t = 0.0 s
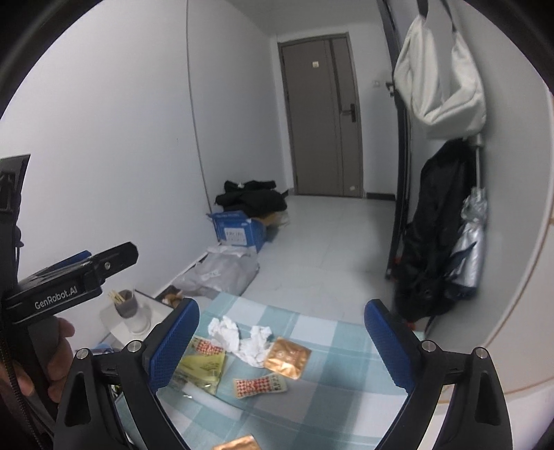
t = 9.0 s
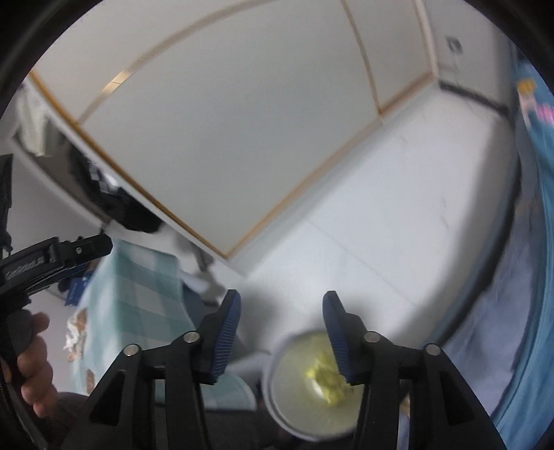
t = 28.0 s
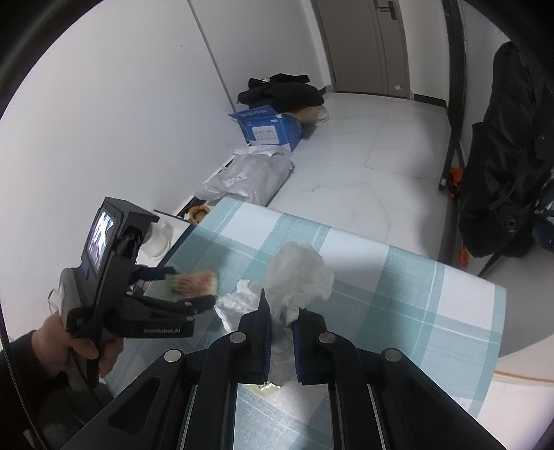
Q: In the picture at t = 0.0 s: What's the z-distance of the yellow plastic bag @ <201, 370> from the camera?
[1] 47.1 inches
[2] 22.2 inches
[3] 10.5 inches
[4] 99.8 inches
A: [3]
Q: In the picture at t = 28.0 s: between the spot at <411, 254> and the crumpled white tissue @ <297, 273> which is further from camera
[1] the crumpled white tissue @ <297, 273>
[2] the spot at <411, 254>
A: [2]
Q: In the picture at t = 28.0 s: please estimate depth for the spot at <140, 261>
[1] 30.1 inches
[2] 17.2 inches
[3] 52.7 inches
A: [1]
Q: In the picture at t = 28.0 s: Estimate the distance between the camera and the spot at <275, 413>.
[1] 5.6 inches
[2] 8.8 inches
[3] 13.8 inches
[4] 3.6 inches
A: [1]
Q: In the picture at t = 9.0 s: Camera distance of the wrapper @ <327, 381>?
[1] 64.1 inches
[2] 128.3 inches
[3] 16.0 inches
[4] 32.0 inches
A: [3]
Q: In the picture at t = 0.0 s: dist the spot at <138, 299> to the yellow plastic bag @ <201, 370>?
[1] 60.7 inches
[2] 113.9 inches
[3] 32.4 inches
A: [3]
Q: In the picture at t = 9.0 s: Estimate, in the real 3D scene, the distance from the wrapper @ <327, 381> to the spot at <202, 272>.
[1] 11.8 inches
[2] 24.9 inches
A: [2]
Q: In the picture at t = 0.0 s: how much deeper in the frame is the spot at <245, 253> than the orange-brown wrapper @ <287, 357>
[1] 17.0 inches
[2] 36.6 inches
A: [2]
